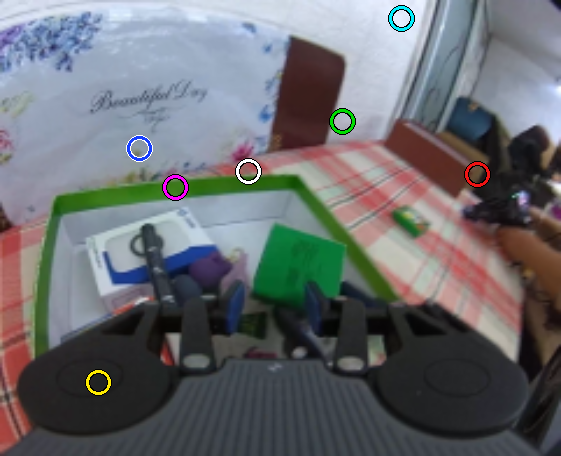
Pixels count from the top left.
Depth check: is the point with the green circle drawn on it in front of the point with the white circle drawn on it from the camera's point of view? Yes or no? no
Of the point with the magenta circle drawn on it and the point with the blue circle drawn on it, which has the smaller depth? point with the magenta circle drawn on it
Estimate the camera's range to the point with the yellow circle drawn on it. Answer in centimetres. 4.4
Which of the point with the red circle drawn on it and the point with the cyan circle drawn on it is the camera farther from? point with the red circle drawn on it
